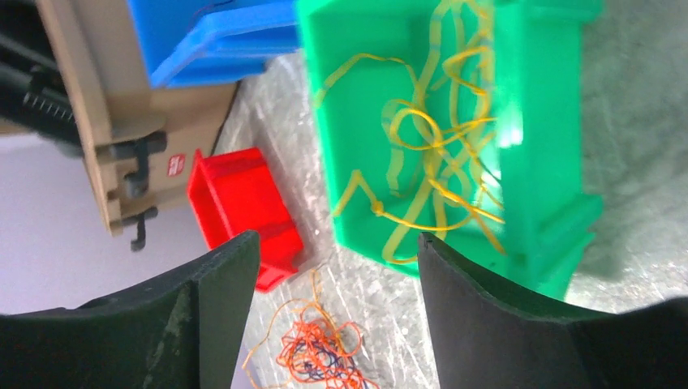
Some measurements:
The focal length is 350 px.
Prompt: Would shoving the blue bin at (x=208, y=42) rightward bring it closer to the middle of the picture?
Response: Yes.

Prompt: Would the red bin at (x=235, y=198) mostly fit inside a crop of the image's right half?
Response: No.

